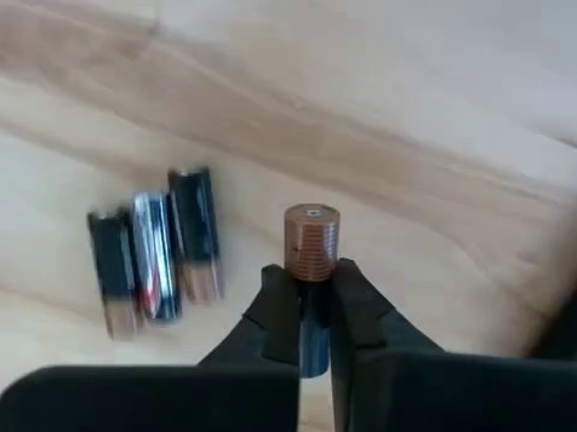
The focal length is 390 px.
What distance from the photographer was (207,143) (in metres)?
0.130

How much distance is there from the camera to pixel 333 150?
13.5 centimetres

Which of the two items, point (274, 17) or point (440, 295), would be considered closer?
point (274, 17)

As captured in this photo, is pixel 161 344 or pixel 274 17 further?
pixel 161 344

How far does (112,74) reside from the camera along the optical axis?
4.73 inches

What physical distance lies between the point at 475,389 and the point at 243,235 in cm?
11.1

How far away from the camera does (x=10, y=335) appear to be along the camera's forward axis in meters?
0.148

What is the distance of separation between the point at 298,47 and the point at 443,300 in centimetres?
10.8

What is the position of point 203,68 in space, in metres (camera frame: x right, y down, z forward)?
(-0.027, -0.047, 0.122)

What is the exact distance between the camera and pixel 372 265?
15.0cm

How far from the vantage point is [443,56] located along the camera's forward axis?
128mm

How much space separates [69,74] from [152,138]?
1.25 inches

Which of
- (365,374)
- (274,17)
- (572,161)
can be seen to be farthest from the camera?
(572,161)

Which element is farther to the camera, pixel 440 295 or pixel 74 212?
pixel 440 295

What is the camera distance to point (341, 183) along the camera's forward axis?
0.139 m

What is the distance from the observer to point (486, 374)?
0.038 metres

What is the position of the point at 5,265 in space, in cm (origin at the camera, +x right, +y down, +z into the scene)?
(-10.6, 1.9, 13.8)

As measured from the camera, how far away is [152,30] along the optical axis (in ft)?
0.385

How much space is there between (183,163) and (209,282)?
0.044 meters

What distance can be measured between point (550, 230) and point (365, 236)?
6.8 cm

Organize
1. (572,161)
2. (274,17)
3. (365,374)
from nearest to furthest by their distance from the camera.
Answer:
(365,374), (274,17), (572,161)

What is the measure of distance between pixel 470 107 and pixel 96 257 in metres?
0.135

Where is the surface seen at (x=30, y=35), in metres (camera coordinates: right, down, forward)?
(-0.079, -0.056, 0.114)
